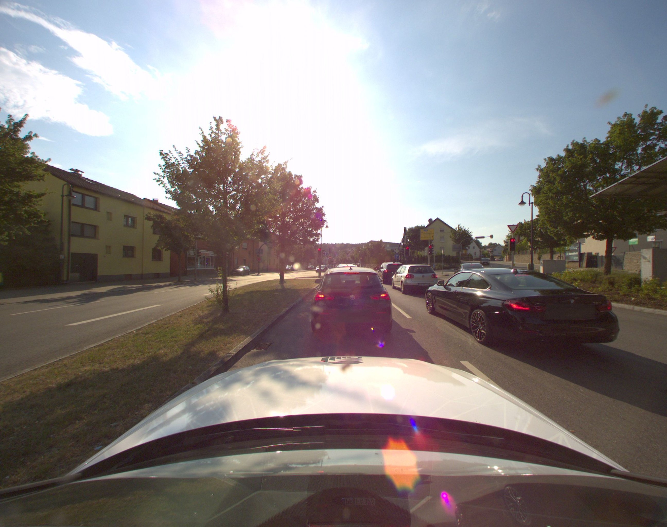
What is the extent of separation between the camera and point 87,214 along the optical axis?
741 inches

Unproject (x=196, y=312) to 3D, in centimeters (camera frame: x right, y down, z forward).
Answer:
(-421, 149, 741)

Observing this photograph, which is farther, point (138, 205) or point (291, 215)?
point (138, 205)

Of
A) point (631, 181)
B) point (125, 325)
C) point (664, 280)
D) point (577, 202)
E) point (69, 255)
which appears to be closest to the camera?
point (125, 325)

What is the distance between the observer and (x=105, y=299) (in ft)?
38.6

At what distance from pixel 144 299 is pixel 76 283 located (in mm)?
12172

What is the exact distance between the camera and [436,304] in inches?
279

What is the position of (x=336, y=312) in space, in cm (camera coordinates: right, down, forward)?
(-3, 98, 491)

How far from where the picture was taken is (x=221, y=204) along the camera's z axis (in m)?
6.78

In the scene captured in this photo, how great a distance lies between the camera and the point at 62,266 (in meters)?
17.2

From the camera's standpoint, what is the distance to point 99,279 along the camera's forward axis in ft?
65.2

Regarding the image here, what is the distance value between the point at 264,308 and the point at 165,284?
56.3 feet

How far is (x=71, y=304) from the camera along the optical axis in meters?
10.2

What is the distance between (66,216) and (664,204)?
34973 millimetres

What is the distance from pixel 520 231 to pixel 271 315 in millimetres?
27437

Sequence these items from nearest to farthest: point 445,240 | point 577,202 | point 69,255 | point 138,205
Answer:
point 577,202
point 69,255
point 138,205
point 445,240

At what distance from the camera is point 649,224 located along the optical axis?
1196 cm

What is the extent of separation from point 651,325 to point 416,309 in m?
5.17

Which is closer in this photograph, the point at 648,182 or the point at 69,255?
the point at 648,182

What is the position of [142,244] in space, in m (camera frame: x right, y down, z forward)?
(-18.97, -1.67, 24.15)

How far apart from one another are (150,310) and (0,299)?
986cm

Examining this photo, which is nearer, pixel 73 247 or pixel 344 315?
pixel 344 315

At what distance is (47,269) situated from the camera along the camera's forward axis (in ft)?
54.2
